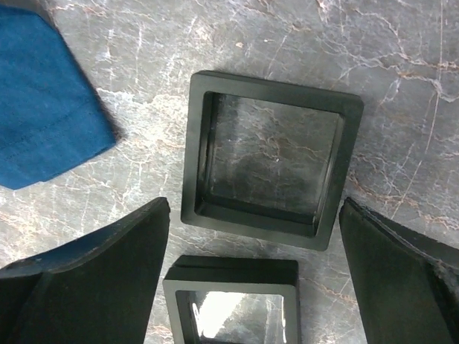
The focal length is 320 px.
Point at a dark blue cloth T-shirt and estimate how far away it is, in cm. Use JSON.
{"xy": [27, 128], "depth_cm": 17.3}
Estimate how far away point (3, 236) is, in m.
0.21
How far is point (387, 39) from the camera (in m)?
0.13
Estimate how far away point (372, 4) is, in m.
0.13
